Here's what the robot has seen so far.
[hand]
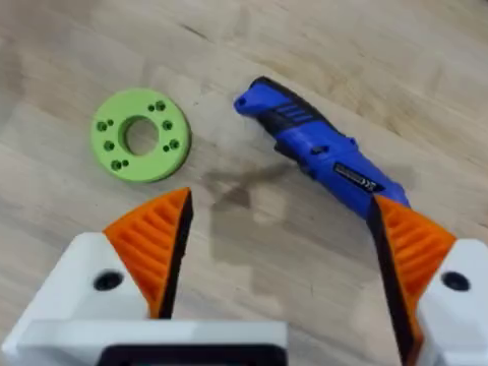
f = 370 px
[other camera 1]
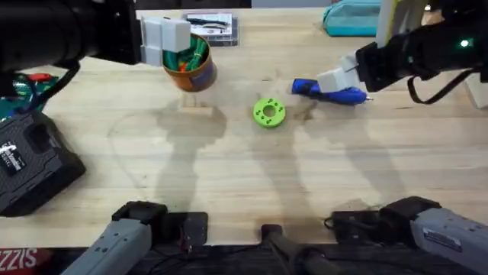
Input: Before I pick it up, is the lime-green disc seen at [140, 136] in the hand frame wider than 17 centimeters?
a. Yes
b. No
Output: b
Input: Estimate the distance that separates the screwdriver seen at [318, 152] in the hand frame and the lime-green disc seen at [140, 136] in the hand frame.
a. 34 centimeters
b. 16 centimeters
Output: b
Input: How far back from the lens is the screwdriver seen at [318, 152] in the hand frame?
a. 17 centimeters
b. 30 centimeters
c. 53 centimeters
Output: b
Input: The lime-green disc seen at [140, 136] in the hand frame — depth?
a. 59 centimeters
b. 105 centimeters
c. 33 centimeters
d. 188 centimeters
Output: c
